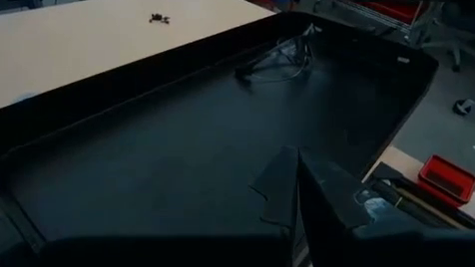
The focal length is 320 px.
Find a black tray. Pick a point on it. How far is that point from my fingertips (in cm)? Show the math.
Where the fingertips would meet: pixel (295, 161), depth ≈ 11.0 cm
Black tray: pixel (131, 152), depth ≈ 26.6 cm
Forward = object depth − fingertip depth = 26.6 − 11.0 = 15.6 cm
Right of the fingertips ≈ -12.1 cm
Down from the fingertips ≈ 2.1 cm
Total distance = √(forward² + right² + down²) = √(15.6² + (-12.1)² + 2.1²) = 19.9 cm
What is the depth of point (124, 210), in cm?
22.0
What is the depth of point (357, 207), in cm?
6.4
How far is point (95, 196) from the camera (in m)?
0.226
